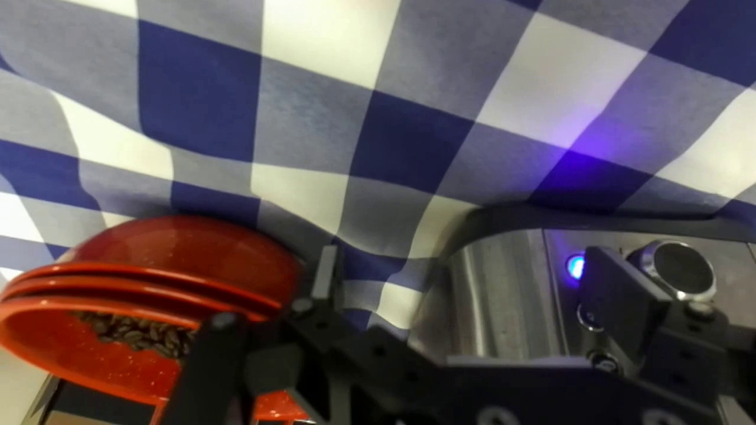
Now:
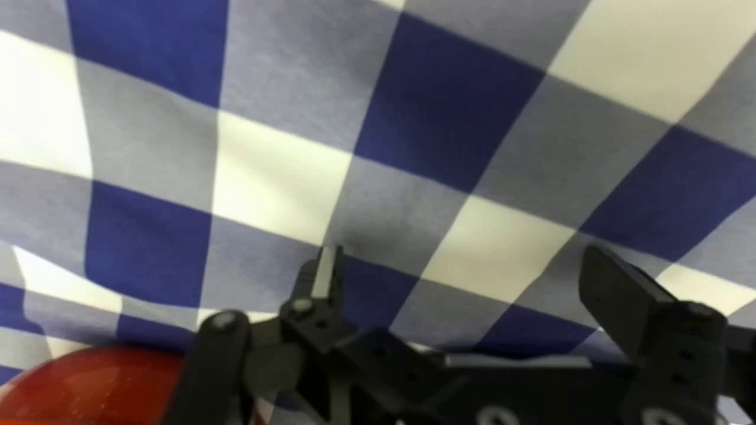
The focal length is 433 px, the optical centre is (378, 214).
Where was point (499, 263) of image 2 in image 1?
[559, 102]
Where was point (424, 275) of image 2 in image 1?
[478, 120]
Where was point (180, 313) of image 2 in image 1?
[234, 172]
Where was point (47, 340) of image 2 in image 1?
[102, 214]
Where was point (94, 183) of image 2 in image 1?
[140, 23]
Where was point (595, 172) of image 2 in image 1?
out of view
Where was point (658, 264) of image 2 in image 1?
[729, 94]
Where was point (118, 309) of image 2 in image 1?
[170, 175]
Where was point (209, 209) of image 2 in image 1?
[258, 50]
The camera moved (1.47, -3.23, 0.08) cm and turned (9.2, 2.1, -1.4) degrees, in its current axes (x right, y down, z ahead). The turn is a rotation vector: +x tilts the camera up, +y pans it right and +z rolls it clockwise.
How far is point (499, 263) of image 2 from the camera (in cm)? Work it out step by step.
Same point in image 1: (559, 102)
Lens distortion: small
With the camera's turn undone = (559, 102) rotated by (-9.2, -2.1, 1.4) degrees = (538, 179)
Disparity in y = 179 - 263 = -84 px
Pixels from centre = 179 - 214 = -35 px
Depth = (focal length × move down - pixels from centre × move ahead) / disparity = (433 × (-3.23) - (-35) × 0.08) / (-84) = (-1398.59 - (-2.8)) / (-84) = -1395.79 / (-84) = 16.6 cm
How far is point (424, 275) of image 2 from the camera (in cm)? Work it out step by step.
Same point in image 1: (478, 120)
Lens distortion: small
With the camera's turn undone = (478, 120) rotated by (-9.2, -2.1, 1.4) degrees = (461, 194)
Disparity in y = 194 - 275 = -81 px
Pixels from centre = 194 - 214 = -20 px
Depth = (focal length × move down - pixels from centre × move ahead) / disparity = (433 × (-3.23) - (-20) × 0.08) / (-81) = (-1398.59 - (-1.6)) / (-81) = -1396.99 / (-81) = 17.2 cm
